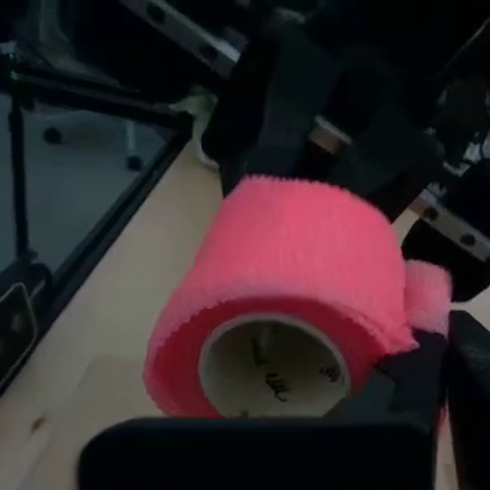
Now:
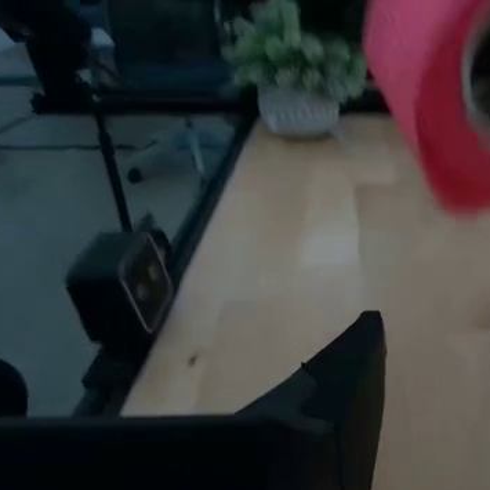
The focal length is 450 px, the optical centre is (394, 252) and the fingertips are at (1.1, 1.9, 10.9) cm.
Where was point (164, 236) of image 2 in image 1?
[47, 269]
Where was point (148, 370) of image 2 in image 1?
out of view
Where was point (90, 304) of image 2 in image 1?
out of view
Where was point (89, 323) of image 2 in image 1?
out of view
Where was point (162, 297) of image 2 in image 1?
[21, 348]
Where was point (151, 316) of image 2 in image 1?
[0, 372]
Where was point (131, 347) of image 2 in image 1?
out of view
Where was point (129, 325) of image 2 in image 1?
out of view
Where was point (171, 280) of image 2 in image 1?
[39, 325]
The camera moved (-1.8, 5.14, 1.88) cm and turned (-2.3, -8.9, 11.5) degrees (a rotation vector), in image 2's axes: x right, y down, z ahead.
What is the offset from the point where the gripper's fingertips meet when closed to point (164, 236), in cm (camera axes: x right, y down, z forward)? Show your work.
Same point in image 1: (47, 269)
Lens distortion: small
Without the rotation = (47, 269) rotated by (2.3, 8.9, -11.5) degrees = (155, 306)
Shift in y = 306 − 236 = 70 px
Pixels from centre = 306 − 252 = 54 px
Depth = (focal length × move down − pixels from centre × move ahead) / shift = (450 × 5.14 − 54 × 1.88) / 70 = (2313 − 101.52) / 70 = 2211.48 / 70 = 31.6 cm
Right of the camera = (x − centre x) × depth / focal length = (164 − 394) × 31.6 / 450 = -16.2 cm
Down from the camera = (y − centre y) × depth / focal length = (236 − 252) × 31.6 / 450 = -1.1 cm
Offset = (right, down, depth) − fingertips = (-16.2, -1.1, 31.6) − (1.1, 1.9, 10.9) = (-17.3, -3.0, 20.7) cm
Would the fingertips close on that exact spot? no
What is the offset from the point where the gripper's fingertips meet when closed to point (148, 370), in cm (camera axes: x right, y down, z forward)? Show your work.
Same point in image 1: out of view, so can't triangulate
Depth ≈ 22.8 cm
Right of the camera ≈ -12.6 cm
Down from the camera ≈ 6.1 cm
Offset = (right, down, depth) − fingertips = (-12.6, 6.1, 22.8) − (1.1, 1.9, 10.9) = (-13.7, 4.2, 11.9) cm
Would the fingertips close on that exact spot? no
